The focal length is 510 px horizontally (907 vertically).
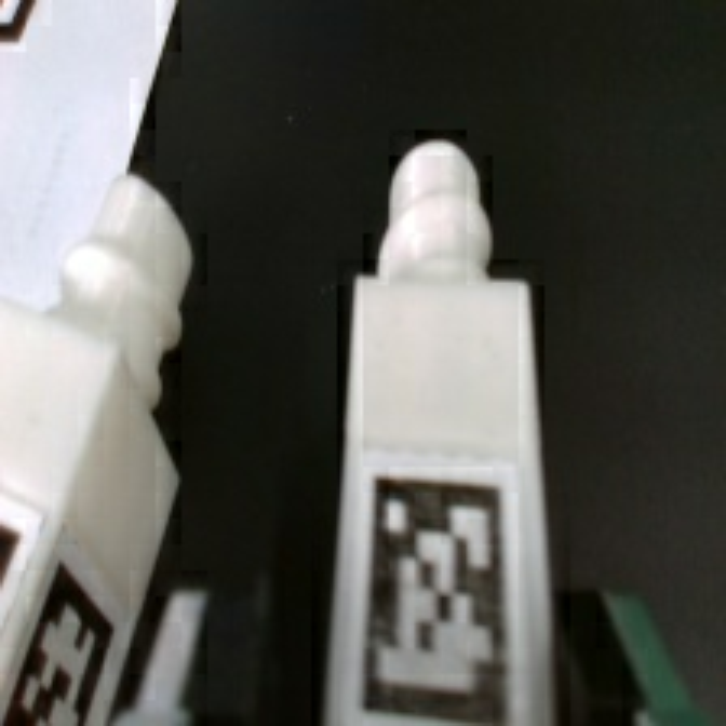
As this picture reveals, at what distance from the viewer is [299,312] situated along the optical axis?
125mm

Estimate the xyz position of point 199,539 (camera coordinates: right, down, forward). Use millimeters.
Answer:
(-35, 21, 107)

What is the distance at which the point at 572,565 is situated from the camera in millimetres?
102

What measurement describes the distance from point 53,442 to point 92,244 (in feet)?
0.090

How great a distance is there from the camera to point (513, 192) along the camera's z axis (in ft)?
0.441

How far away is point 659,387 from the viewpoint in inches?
4.51

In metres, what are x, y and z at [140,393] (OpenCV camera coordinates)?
(-0.042, 0.004, 0.094)

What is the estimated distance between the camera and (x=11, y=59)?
0.160m

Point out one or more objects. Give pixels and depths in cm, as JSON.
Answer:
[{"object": "leg", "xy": [439, 422], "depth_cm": 7.3}]

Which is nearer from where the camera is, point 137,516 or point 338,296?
point 137,516

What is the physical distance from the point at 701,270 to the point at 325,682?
10.4 cm

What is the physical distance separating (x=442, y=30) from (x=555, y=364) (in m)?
0.072

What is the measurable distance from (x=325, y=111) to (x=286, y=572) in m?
0.078

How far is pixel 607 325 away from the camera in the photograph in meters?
0.120

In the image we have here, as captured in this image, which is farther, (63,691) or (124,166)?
(124,166)

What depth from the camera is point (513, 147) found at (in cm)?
14.0

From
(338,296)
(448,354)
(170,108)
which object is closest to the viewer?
(448,354)

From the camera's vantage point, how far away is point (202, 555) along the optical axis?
0.106m
